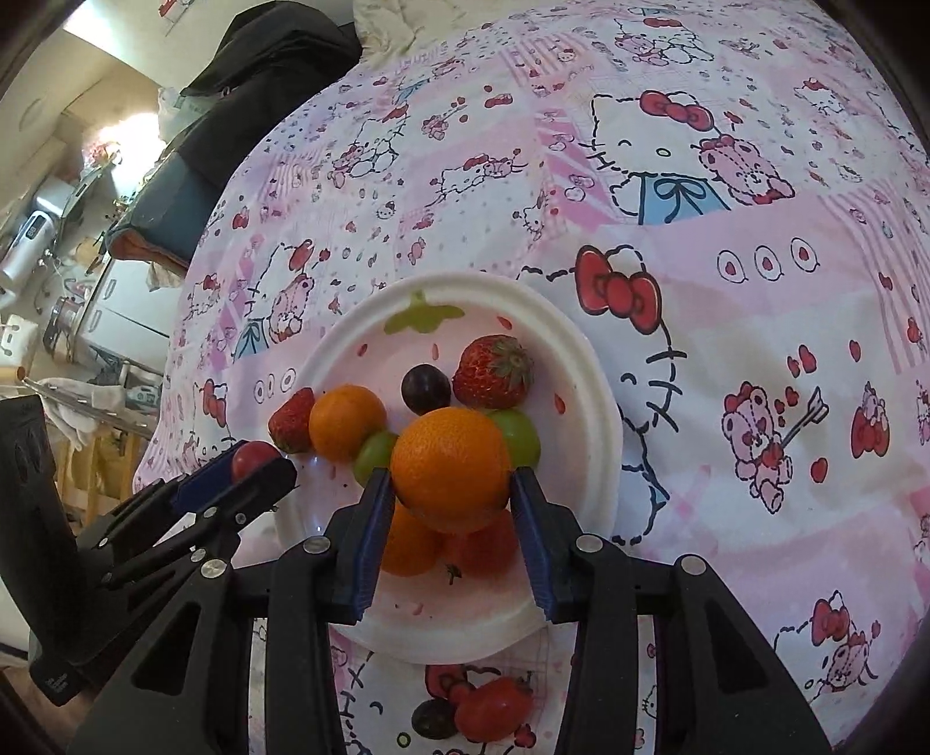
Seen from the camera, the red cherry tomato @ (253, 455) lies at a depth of 16 centimetres.
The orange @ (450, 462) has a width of 4 centimetres.
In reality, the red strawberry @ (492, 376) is 3 centimetres wide.
